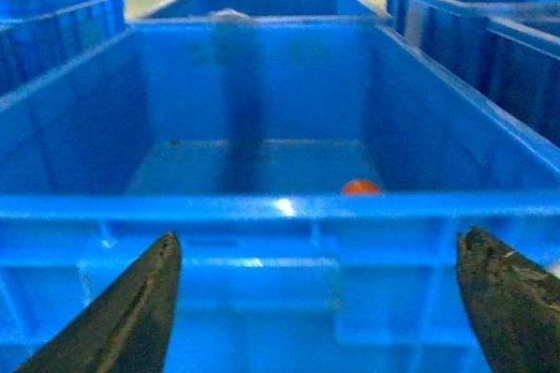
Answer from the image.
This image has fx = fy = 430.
To center on the crate @ <319, 291>, the arm must translate right.
In the wrist camera image, pointing straight at the crate @ <319, 291> requires the gripper to move down.
The along-axis distance from the fingertips to the crate @ <319, 291> works out to 4.9 centimetres.
